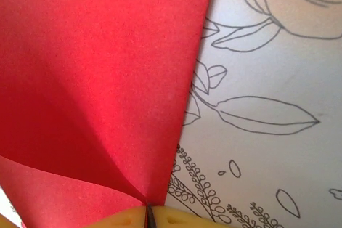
The separation between the fingertips and the paper seen at x=94, y=60 measures 5 centimetres.
